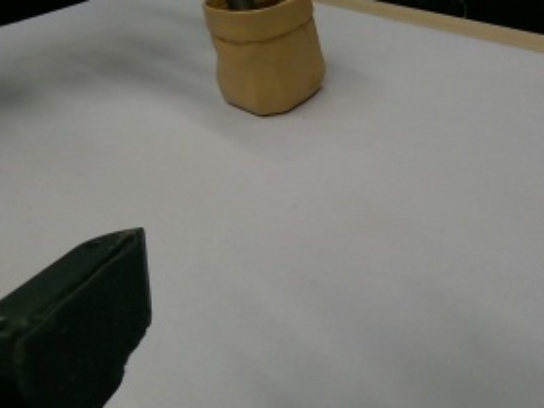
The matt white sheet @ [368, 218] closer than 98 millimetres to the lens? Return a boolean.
False
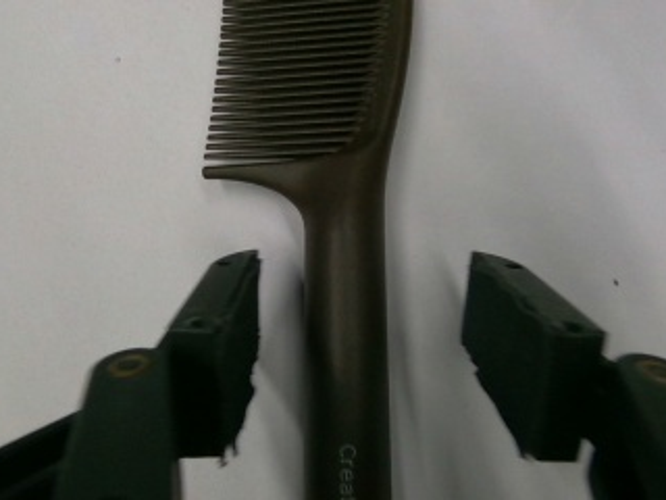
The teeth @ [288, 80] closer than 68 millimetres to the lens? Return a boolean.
False
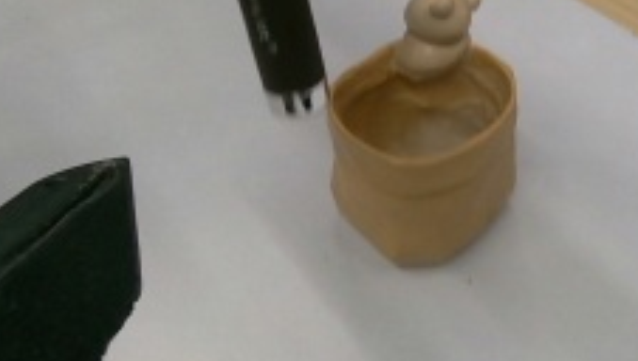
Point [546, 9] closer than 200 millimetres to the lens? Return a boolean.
False
